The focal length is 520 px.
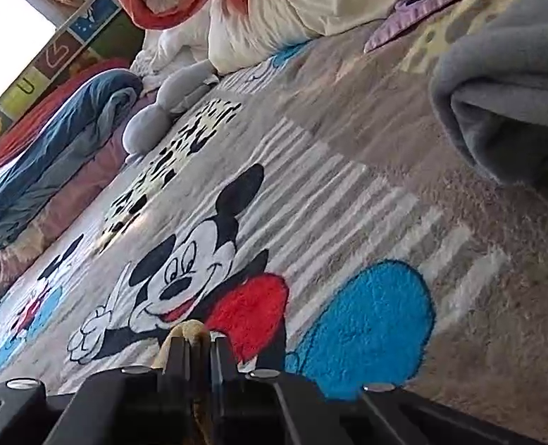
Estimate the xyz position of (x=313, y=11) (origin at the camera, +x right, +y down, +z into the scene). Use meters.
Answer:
(0.047, -0.224, 0.532)

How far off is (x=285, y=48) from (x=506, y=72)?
55.4 centimetres

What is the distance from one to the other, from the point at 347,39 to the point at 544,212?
36.6 centimetres

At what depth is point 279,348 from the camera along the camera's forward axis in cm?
23.3

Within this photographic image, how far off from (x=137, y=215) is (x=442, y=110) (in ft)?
1.72

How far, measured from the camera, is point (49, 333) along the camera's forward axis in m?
0.55

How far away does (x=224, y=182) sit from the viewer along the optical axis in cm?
46.7

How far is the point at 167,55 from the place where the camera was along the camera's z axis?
1.19m

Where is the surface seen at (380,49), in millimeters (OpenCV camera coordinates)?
(90, -141, 413)

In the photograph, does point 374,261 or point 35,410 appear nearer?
point 35,410

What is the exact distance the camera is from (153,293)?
1.309 feet

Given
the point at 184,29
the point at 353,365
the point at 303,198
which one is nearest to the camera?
the point at 353,365

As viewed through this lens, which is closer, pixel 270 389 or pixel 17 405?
pixel 17 405

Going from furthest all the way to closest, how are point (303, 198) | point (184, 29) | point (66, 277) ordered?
point (184, 29)
point (66, 277)
point (303, 198)

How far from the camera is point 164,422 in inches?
3.25

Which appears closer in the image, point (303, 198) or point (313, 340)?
point (313, 340)

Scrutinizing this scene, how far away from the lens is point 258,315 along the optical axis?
0.882ft

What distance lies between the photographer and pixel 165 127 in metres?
1.01

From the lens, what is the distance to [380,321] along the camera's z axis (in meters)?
0.20

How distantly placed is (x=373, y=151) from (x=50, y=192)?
3.694 ft

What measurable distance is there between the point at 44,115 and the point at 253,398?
5.207 feet

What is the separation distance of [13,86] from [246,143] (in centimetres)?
136.5

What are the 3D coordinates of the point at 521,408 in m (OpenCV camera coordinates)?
(0.068, 0.049, 0.124)
